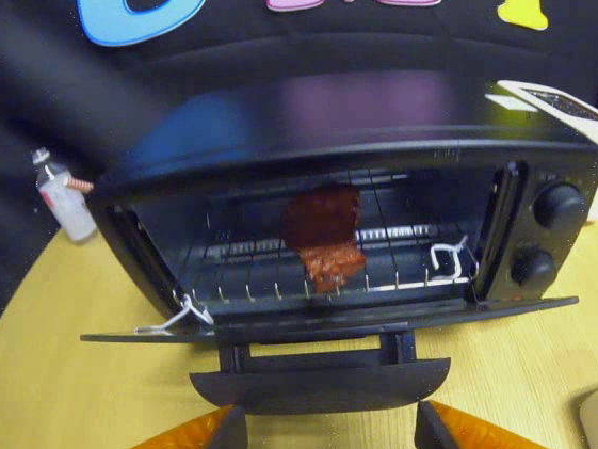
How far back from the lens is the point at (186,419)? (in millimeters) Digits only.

223

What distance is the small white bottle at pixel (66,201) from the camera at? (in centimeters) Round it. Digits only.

49

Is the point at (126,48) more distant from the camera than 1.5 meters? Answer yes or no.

No

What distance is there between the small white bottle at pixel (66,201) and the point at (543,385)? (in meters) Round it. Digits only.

0.67

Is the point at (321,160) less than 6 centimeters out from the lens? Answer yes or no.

No

